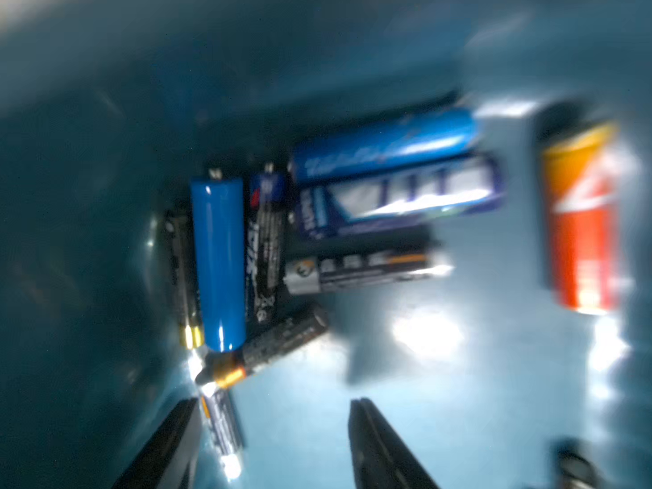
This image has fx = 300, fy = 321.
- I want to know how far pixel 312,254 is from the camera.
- 8.8 cm.
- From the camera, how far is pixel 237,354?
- 9.3 cm.
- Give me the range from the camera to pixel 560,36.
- 7.4 cm.
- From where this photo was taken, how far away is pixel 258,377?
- 10.5 cm.
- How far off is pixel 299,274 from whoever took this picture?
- 8.3 cm.
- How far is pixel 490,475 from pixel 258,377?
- 8.8 cm.
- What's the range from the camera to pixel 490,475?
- 11.6 cm.
